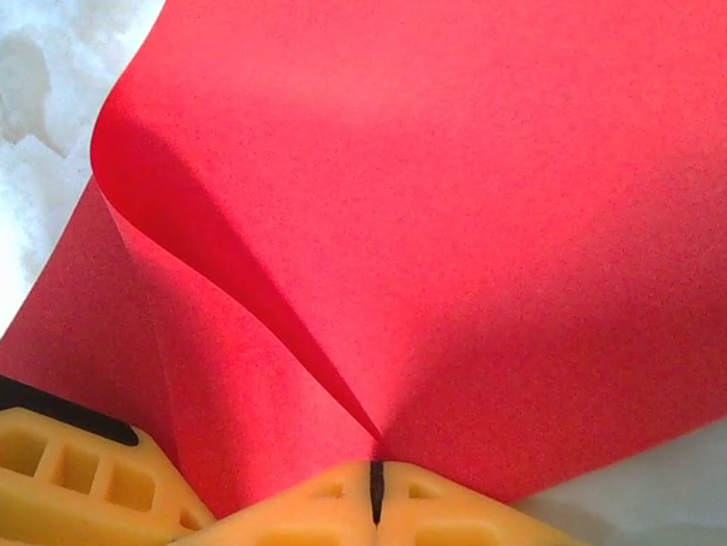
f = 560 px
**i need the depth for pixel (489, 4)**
I'd estimate 2.5 in.

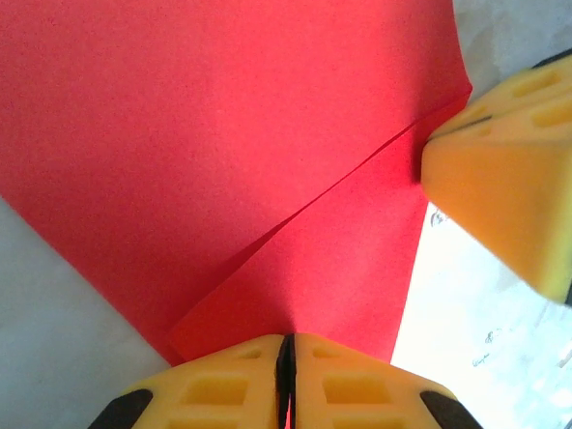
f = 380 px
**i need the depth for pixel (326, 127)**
I'd estimate 3.2 in.

